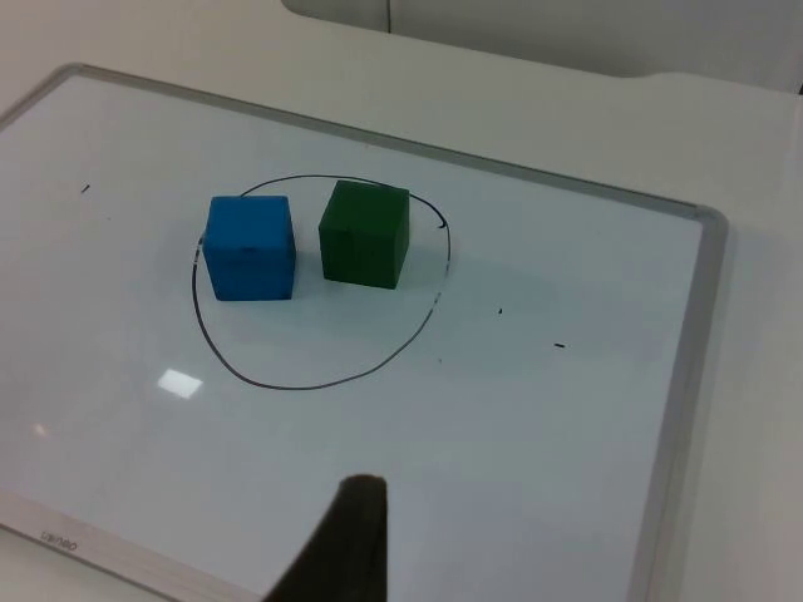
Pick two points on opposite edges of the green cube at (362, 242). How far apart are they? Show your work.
Actual span ≈ 6.5 cm
Edge pixels: (357, 283), (370, 184)
Apparent span = √((370 - 357)² + (283 - 184)²) = 100 px
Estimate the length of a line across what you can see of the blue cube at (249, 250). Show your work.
Actual span ≈ 6.6 cm
Edge pixels: (248, 198), (250, 300)
Apparent span = √((250 - 248)² + (300 - 198)²) = 102 px
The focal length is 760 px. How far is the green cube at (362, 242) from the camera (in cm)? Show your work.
Distance = focal length × actual span / apparent span = 760 × 6.5 / 100 = 49.4 cm
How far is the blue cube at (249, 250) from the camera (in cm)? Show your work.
Distance = focal length × actual span / apparent span = 760 × 6.6 / 102 = 49.2 cm
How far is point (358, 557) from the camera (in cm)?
9.0
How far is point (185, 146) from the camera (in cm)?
62.1
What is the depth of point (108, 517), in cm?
40.3
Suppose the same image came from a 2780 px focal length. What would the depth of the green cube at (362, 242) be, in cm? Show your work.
Distance = focal length × actual span / apparent span = 2780 × 6.5 / 100 = 180.7 cm
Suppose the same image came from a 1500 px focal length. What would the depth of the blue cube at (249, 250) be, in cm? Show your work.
Distance = focal length × actual span / apparent span = 1500 × 6.6 / 102 = 97.1 cm
